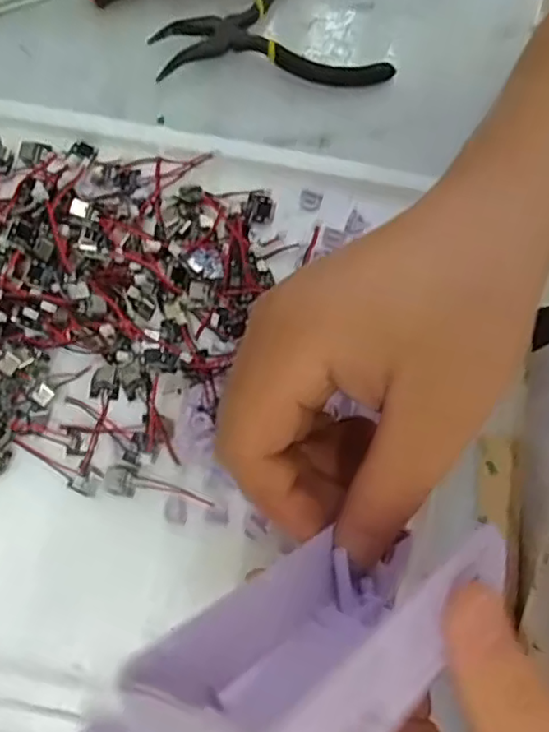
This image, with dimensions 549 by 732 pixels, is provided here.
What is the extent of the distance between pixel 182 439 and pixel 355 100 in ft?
0.65

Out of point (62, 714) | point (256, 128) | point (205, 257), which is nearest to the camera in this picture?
point (62, 714)

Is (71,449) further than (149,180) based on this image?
No

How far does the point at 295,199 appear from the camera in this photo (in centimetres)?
29.7

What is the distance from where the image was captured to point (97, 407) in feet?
0.88

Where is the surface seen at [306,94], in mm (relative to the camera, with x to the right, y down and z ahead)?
(16, -139, 328)

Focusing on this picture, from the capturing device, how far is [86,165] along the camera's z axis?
0.29 m

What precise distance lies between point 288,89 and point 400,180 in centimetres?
8.2

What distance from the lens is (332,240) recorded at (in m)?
0.29

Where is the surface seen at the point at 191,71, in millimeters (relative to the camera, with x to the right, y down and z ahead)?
(-43, -150, 323)

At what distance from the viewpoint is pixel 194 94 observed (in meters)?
0.33

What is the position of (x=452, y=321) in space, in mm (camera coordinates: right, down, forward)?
(46, -11, 164)

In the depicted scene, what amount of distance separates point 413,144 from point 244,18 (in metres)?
0.11

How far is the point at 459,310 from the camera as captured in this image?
0.17 metres

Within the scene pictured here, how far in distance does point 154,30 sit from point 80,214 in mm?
126

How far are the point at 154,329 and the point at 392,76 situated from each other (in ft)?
0.60

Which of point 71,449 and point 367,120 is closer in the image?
point 71,449

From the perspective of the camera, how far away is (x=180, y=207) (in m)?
0.29

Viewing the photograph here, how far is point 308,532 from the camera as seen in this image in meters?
0.18

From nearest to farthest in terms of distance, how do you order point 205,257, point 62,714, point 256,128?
point 62,714 < point 205,257 < point 256,128

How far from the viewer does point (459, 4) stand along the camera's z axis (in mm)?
355

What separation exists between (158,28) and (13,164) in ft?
0.36
